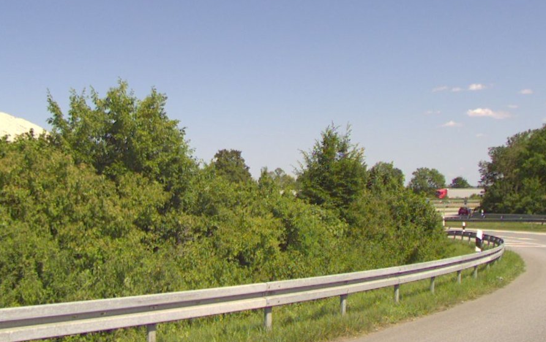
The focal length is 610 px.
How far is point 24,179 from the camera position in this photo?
34.9 ft

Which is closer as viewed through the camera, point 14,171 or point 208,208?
point 14,171

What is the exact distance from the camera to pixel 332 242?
17.2 m

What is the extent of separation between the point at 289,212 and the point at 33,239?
7.99m

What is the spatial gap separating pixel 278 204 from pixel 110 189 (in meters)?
6.17

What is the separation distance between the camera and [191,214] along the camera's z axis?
523 inches

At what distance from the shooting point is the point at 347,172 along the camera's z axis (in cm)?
2013

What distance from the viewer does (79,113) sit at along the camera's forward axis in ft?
40.6

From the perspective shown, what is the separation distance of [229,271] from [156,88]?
3.98 metres

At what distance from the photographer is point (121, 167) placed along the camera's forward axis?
38.9ft

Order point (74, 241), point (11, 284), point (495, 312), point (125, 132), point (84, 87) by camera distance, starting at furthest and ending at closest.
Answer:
point (84, 87), point (125, 132), point (495, 312), point (74, 241), point (11, 284)

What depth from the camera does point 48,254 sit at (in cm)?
929

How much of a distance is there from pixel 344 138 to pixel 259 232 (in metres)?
8.03

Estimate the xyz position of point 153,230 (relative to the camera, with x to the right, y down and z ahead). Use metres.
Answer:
(-2.59, 1.23, 12.85)

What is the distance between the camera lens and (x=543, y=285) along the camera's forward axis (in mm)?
15171

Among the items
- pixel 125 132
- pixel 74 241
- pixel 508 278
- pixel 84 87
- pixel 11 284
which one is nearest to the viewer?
pixel 11 284

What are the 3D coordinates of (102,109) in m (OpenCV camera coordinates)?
(-3.78, -1.32, 13.20)

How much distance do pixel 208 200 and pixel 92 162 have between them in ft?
9.21

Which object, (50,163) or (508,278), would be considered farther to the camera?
(508,278)

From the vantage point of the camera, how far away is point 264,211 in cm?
1593

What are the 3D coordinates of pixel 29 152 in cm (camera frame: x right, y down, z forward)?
(-541, -41, 1295)

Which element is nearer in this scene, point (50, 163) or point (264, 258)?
point (50, 163)

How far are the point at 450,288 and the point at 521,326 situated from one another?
350 cm
